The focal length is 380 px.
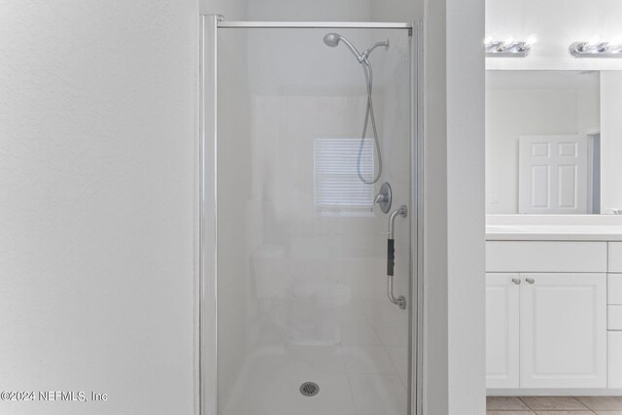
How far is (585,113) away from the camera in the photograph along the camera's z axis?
2.47 meters

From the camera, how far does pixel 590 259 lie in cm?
196

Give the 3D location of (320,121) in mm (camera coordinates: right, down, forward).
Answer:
(37, -338, 1505)

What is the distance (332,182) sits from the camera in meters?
1.51

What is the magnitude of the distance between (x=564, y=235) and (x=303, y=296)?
1415 mm

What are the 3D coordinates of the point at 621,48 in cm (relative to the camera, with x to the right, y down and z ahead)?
(200, -102, 245)

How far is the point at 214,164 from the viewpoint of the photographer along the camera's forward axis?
1498mm

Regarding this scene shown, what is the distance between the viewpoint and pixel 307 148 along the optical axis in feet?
4.95

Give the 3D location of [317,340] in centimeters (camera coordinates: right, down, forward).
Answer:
(3, 54, 154)

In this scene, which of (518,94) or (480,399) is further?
(518,94)

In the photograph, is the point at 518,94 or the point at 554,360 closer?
the point at 554,360

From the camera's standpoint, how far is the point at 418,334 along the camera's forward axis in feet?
4.89

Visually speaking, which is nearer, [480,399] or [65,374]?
[65,374]

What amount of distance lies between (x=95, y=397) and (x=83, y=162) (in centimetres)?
45

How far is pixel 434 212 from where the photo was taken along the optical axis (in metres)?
1.41

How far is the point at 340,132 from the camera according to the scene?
1.51 meters

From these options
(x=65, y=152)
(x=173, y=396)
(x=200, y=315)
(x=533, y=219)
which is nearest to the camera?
(x=65, y=152)

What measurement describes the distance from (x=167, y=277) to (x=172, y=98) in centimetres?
56

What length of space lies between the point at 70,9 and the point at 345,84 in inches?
40.5

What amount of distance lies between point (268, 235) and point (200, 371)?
0.58m

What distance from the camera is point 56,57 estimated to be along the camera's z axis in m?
0.62

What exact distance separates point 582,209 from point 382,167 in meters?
1.77

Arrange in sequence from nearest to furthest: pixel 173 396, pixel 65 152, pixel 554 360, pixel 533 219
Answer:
pixel 65 152 < pixel 173 396 < pixel 554 360 < pixel 533 219
